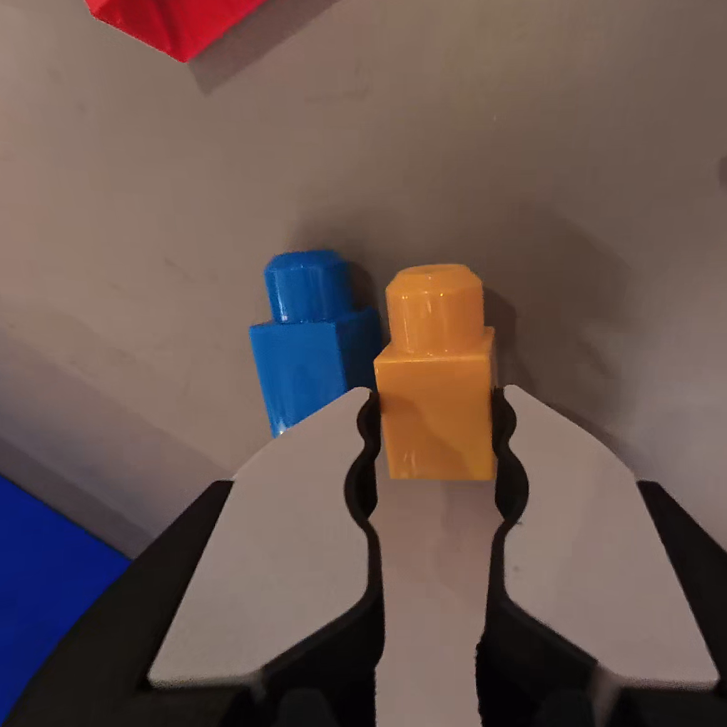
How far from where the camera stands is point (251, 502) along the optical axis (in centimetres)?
9.0

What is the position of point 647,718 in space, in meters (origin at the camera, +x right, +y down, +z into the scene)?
(0.032, 0.040, 0.048)

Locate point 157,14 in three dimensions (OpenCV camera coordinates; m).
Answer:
(-0.058, -0.102, 0.179)

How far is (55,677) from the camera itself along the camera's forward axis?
6.4cm

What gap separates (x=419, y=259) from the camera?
17.0 centimetres

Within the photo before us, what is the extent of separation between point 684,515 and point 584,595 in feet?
0.088

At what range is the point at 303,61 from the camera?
17.2cm

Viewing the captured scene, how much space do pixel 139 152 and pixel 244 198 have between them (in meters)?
0.045

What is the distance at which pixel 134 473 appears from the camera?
25.9 cm

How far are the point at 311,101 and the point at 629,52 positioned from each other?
93 millimetres

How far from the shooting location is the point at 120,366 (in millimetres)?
243

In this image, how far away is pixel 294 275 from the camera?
0.159 m

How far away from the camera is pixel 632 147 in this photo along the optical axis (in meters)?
0.135

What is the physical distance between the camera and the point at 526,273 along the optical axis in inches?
6.10

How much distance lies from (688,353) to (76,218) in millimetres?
231

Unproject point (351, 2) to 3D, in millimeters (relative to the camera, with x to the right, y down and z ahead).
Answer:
(-1, -100, 162)
